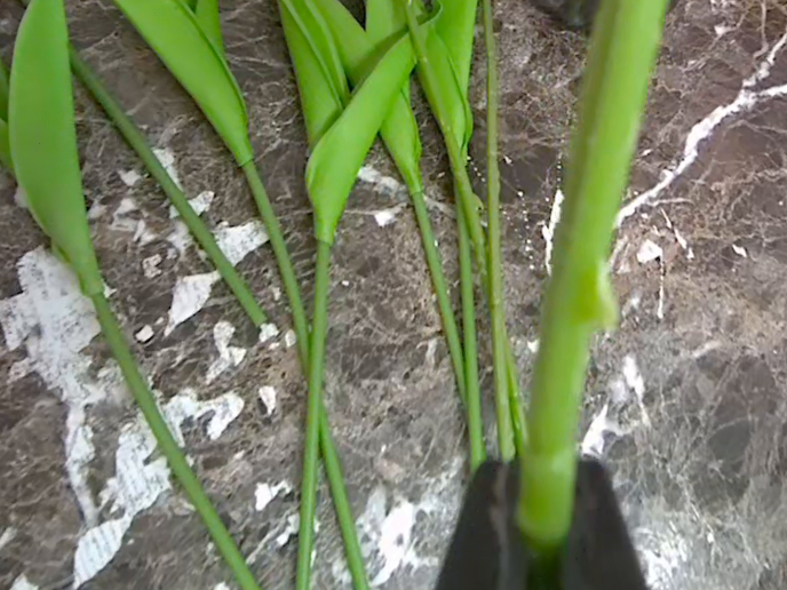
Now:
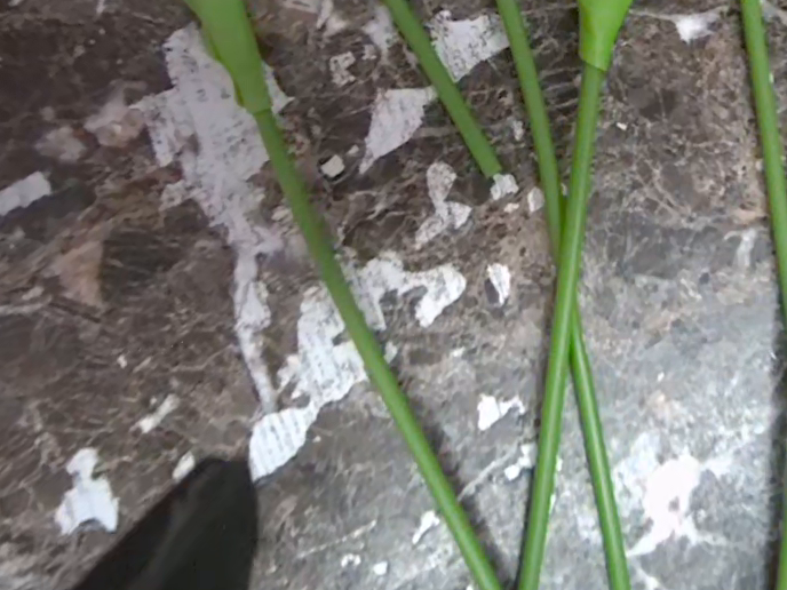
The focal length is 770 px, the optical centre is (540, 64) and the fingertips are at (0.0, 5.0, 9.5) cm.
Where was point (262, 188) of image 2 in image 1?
[90, 356]
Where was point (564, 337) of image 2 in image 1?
[315, 431]
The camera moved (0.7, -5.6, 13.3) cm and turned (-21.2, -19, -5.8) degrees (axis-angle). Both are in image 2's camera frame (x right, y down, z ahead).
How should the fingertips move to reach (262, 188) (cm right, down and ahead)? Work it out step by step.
Same point in image 1: (90, 356)
Lens distortion: small, but non-square pixels can throw off triangulation
Estimated depth ≈ 19.1 cm
Right of the camera ≈ -6.9 cm
Down from the camera ≈ 2.9 cm
Offset = (right, down, depth) - fingertips = (-6.9, 2.9, 19.1) - (0.0, 5.0, 9.5) = (-6.9, -2.1, 9.6) cm
If I closed now, would that point be between the fingertips? no
